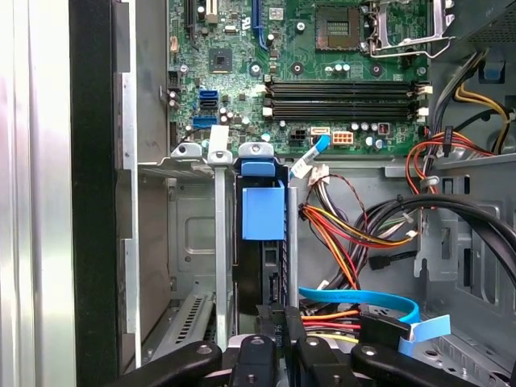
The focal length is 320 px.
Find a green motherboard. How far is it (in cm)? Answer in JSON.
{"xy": [264, 58], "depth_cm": 30.0}
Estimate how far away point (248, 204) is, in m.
0.161
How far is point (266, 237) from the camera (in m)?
0.161
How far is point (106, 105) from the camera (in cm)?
14.2
